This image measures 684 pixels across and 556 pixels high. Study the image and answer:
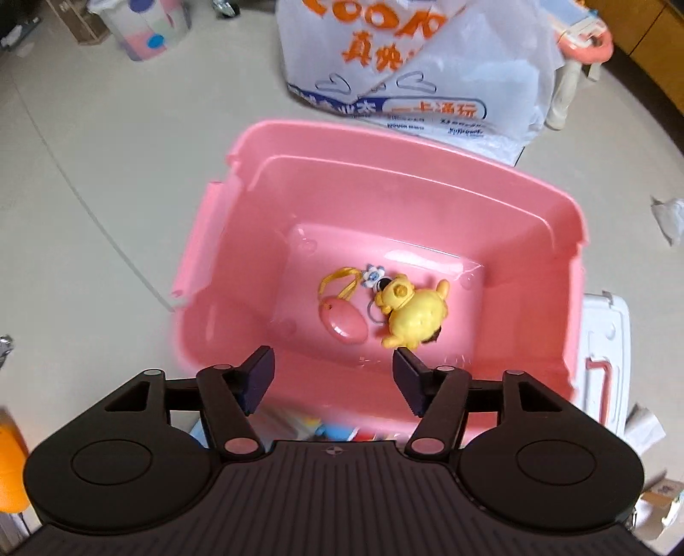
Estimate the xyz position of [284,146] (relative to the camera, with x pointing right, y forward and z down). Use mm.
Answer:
(-38, 224, -99)

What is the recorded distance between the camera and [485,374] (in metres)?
0.276

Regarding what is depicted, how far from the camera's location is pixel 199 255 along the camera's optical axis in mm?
195

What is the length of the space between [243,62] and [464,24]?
35.3 centimetres

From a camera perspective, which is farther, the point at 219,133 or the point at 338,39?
the point at 219,133

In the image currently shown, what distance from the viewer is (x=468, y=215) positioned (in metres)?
0.255

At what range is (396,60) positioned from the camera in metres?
0.280

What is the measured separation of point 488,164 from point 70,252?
53.4 centimetres

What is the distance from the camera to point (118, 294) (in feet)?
1.119

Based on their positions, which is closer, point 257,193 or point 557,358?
point 557,358

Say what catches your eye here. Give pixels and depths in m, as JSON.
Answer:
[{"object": "printed plastic bag", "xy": [411, 69], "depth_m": 0.295}, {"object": "small white flower trinket", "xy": [374, 274], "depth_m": 0.317}, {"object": "pink storage bin", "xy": [428, 193], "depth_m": 0.243}, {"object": "pink oval charm", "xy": [344, 321], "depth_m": 0.309}]

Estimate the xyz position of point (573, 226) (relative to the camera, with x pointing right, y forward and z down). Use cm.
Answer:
(18.4, 19.1, -3.9)

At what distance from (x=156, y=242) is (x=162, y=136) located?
0.571ft

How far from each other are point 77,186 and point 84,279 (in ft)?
0.567

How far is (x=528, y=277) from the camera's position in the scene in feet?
0.814

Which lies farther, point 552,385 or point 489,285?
point 489,285

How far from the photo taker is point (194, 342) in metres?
0.183

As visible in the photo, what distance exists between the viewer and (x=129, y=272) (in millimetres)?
347
